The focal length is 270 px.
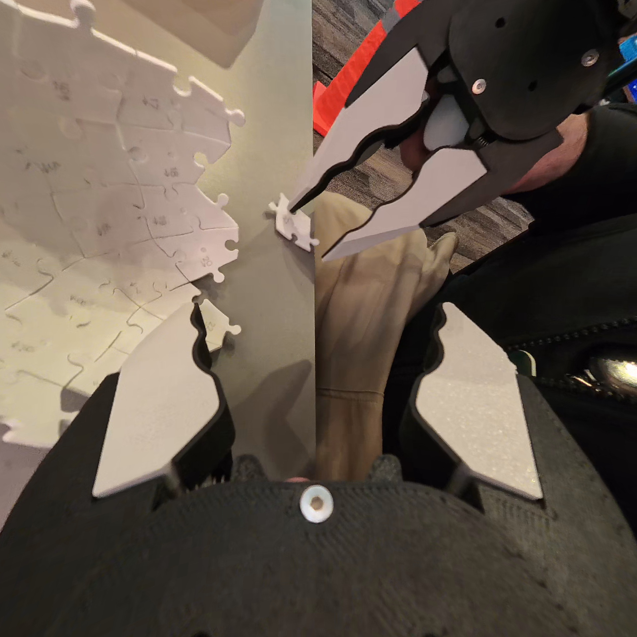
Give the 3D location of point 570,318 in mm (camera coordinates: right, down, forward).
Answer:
(149, 0, 158)

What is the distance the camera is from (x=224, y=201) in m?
0.13

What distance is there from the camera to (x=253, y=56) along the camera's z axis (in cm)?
20.7

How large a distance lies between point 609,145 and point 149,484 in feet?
0.99

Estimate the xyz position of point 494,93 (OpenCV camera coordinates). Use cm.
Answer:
(8.3, -10.6, 12.6)

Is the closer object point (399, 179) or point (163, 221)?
point (163, 221)

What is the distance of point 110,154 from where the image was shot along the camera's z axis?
0.325 ft

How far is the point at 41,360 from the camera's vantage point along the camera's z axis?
0.09 m

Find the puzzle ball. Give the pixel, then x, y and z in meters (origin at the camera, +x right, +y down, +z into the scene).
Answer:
[103, 206], at (-0.086, -0.045, 0.107)

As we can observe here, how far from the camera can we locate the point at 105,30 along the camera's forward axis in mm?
150

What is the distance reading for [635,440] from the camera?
0.12 meters

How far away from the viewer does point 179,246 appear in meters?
0.13

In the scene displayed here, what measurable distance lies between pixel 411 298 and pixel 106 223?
8.88 inches

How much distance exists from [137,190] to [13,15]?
0.05m

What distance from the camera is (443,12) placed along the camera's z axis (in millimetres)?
124

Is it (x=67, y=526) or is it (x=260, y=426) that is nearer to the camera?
(x=67, y=526)

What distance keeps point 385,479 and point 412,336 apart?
18.2cm

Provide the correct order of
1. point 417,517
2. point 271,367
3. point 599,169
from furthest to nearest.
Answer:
point 599,169, point 271,367, point 417,517
